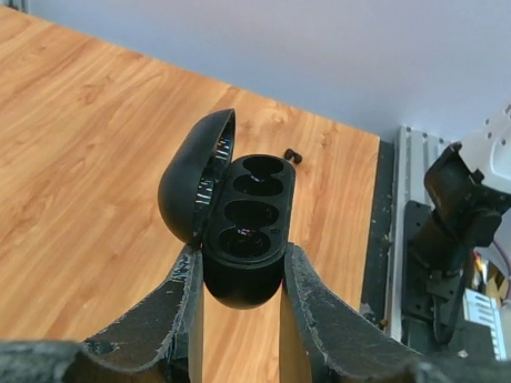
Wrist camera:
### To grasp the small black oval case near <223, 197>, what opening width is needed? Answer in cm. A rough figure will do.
4 cm

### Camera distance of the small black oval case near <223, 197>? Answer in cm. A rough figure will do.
14 cm

